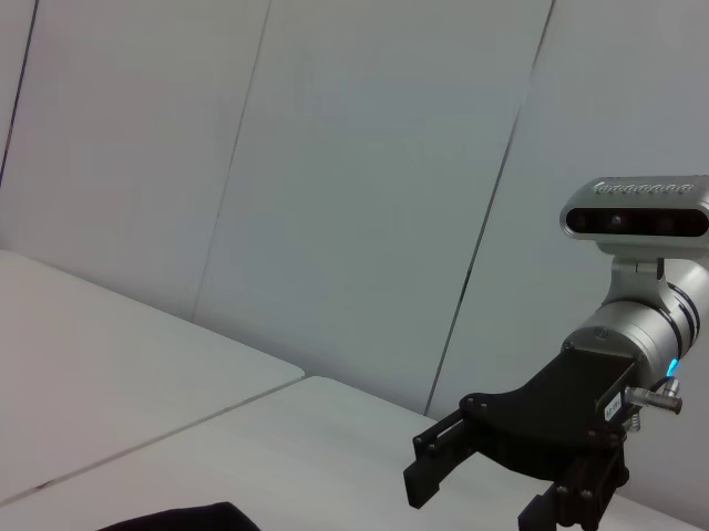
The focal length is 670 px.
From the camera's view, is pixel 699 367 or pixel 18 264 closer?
pixel 699 367

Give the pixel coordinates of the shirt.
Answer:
(178, 518)

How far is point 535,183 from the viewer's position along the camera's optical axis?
2.764 ft

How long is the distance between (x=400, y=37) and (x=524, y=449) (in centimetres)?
67.5

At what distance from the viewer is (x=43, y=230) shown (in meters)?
1.092

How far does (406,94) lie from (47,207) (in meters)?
0.604

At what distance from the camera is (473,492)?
0.688m

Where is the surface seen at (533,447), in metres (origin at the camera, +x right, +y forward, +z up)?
(0.094, 0.342, -0.090)

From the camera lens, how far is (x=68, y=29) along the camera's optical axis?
1.057 m

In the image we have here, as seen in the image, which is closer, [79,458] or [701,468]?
[79,458]

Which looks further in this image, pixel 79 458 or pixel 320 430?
pixel 320 430

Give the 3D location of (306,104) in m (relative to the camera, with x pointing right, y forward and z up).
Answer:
(-0.056, 0.939, 0.229)

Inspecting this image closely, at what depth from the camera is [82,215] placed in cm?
106.7

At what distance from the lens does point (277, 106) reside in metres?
0.954

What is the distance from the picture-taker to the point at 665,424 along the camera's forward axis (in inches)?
31.70

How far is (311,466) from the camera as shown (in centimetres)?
64.3

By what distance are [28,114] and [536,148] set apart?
790 mm

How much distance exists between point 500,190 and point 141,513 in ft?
1.879
